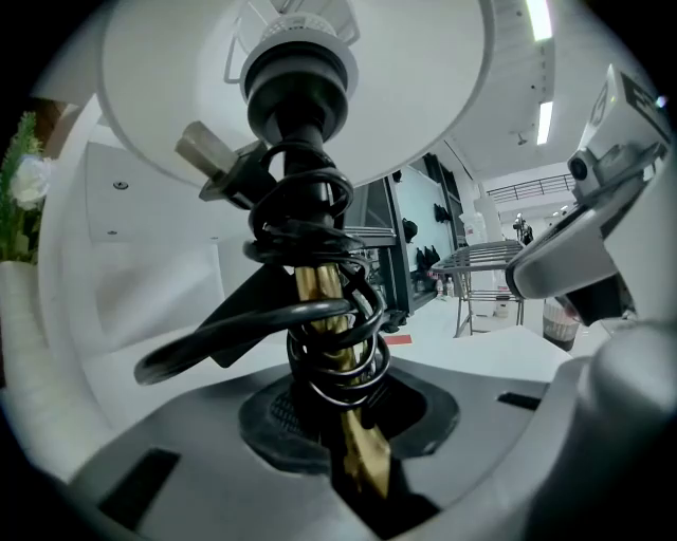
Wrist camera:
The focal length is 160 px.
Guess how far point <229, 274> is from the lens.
The range from the camera to point <229, 274> is 31 cm.
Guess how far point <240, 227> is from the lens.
The range from the camera to point <240, 227> is 29 cm.
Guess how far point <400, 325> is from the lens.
The range from the camera to point <400, 325> is 115 cm.
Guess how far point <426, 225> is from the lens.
The range from the camera to point <426, 225> is 176 cm.
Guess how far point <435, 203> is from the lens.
The range from the camera to point <435, 203> is 198 cm.
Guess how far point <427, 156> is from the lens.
The range from the camera to point <427, 156> is 209 cm.
